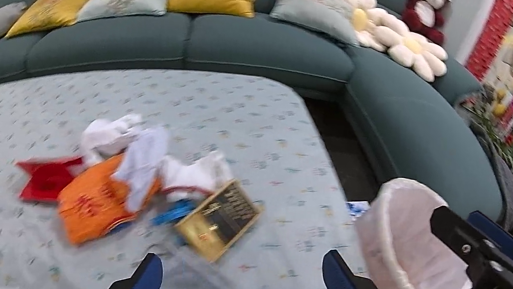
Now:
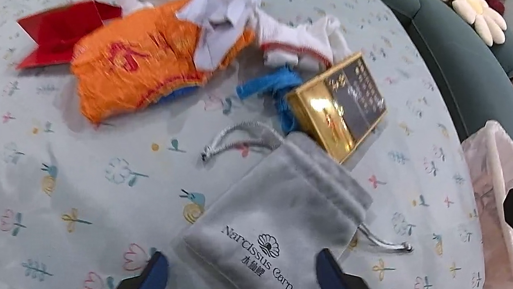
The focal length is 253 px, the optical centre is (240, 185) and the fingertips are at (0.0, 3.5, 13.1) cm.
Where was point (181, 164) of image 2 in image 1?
[124, 267]
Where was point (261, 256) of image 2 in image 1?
out of view
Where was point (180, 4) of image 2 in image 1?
[117, 161]
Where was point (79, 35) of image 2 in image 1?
[59, 183]
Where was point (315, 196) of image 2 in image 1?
[195, 282]
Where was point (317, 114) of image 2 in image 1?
[193, 235]
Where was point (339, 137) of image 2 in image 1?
[212, 245]
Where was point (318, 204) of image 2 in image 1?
[198, 286]
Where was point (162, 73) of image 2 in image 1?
[109, 216]
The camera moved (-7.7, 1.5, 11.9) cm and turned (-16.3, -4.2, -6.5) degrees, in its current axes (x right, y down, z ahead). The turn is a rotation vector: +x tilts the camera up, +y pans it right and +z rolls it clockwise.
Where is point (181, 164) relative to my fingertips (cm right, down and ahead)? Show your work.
Same point in image 1: (124, 267)
Lens distortion: too large to triangulate
Depth by eye ≈ 14.3 cm
Right of the camera = (x − centre x) × depth / focal length = (181 − 240) × 14.3 / 253 = -3.3 cm
Down from the camera = (y − centre y) × depth / focal length = (164 − 185) × 14.3 / 253 = -1.2 cm
Offset = (right, down, depth) − fingertips = (-3.3, -1.2, 14.3) − (0.0, 3.5, 13.1) = (-3.3, -4.7, 1.2) cm
Between the fingers? no
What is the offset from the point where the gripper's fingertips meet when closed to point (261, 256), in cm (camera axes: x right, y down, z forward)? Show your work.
Same point in image 1: out of view, so can't triangulate
Depth by eye ≈ 12.3 cm
Right of the camera = (x − centre x) × depth / focal length = (261 − 240) × 12.3 / 253 = 1.0 cm
Down from the camera = (y − centre y) × depth / focal length = (256 − 185) × 12.3 / 253 = 3.5 cm
Offset = (right, down, depth) − fingertips = (1.0, 3.5, 12.3) − (0.0, 3.5, 13.1) = (1.0, 0.0, -0.8) cm
Between the fingers? yes
